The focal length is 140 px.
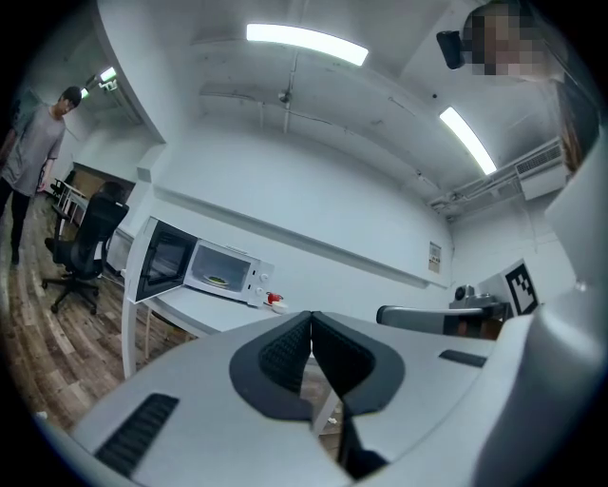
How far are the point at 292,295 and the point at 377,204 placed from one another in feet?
6.137

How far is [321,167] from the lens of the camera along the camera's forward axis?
200.3 centimetres

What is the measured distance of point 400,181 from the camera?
229.0 cm

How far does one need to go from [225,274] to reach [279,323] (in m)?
0.918

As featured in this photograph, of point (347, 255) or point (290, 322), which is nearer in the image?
point (290, 322)

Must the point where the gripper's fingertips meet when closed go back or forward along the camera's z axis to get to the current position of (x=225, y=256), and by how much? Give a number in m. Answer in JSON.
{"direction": "forward", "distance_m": 0.566}

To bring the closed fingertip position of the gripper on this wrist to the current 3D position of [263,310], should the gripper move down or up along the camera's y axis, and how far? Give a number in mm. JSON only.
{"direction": "down", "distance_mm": 307}

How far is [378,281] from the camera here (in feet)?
6.503

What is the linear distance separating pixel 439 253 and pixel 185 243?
3.676 meters

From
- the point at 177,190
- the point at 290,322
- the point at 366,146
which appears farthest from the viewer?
the point at 366,146

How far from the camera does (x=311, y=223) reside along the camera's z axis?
182.7 centimetres

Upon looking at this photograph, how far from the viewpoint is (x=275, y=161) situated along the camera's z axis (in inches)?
74.11

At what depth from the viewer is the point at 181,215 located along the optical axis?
1.633 m

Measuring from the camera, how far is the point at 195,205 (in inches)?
66.47

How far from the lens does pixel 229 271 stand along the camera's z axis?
858mm

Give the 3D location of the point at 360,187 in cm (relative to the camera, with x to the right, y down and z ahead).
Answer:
(85.9, -87.3, 208.0)

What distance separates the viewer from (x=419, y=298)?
2.086 meters

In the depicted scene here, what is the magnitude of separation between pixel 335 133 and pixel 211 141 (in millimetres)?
1972

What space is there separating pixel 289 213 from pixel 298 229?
24.3 centimetres

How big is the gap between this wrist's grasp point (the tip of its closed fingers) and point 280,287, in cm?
172.3

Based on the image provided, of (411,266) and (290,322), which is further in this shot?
(411,266)

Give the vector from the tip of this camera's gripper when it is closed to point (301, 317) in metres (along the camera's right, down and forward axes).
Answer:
(-0.011, 0.001, -0.011)

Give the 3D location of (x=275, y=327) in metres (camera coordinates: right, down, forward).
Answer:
(-0.019, 0.053, 0.082)

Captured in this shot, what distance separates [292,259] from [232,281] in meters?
1.025

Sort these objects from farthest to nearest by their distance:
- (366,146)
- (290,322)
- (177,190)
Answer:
(366,146), (177,190), (290,322)

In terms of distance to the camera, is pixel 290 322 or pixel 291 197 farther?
pixel 291 197

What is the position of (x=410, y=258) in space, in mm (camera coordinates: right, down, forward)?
(1760, 247, 2078)
